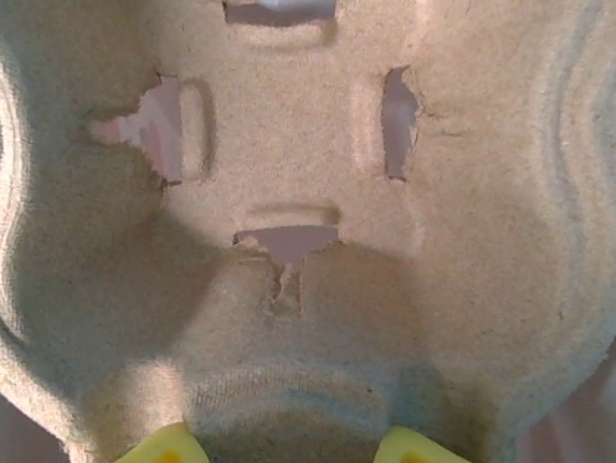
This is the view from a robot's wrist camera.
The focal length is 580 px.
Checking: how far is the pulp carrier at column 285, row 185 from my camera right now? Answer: 120 mm
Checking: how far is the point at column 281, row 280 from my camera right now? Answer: 110 mm
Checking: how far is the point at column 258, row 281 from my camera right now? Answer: 110 mm
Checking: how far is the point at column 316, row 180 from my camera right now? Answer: 120 mm
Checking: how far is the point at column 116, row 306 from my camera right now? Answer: 97 mm
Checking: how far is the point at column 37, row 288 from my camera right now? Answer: 86 mm
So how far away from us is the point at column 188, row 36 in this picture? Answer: 110 mm
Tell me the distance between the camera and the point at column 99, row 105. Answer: 96 mm
